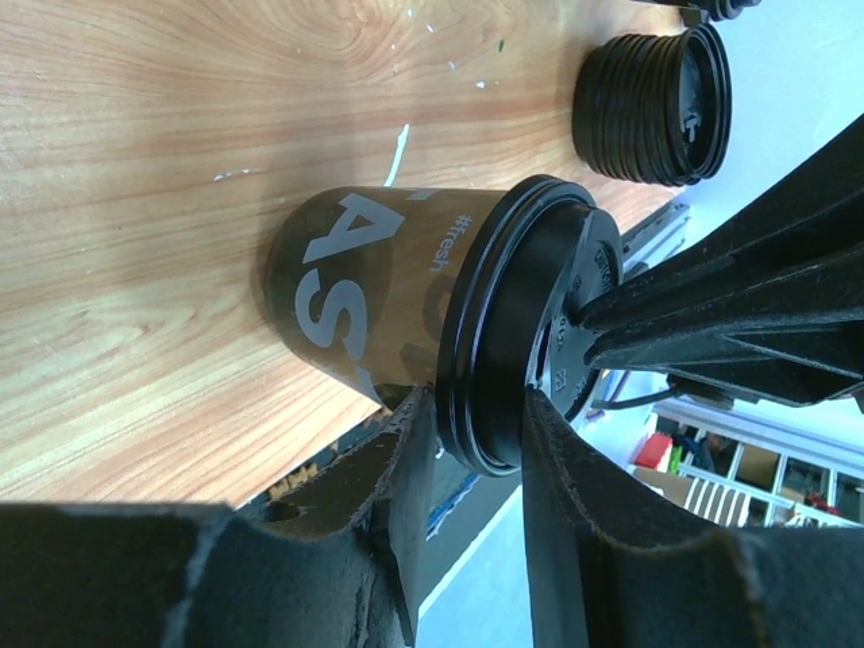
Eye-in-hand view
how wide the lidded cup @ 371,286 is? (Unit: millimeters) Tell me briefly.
The lidded cup @ 371,286 is roughly 74 millimeters across.
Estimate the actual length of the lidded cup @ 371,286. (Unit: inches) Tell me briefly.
The longest visible dimension of the lidded cup @ 371,286 is 4 inches.
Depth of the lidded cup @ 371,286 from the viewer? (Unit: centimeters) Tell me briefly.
Looking through the camera, the lidded cup @ 371,286 is about 16 centimeters away.
